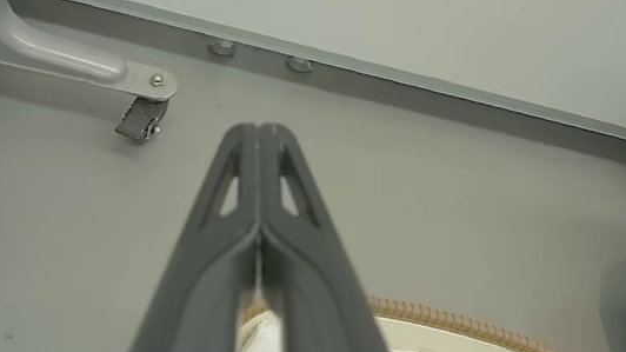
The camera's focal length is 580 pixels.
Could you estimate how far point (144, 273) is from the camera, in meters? The camera is separated from point (144, 273) by 0.54 m.
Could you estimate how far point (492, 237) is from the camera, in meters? The camera is separated from point (492, 237) by 0.72 m.
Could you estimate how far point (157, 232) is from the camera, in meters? The camera is separated from point (157, 232) by 0.57 m.
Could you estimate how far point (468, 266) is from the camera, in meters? The camera is separated from point (468, 266) by 0.68 m.
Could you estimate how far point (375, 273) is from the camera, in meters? The camera is separated from point (375, 273) by 0.63 m.
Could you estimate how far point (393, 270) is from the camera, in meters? The camera is separated from point (393, 270) by 0.64 m.
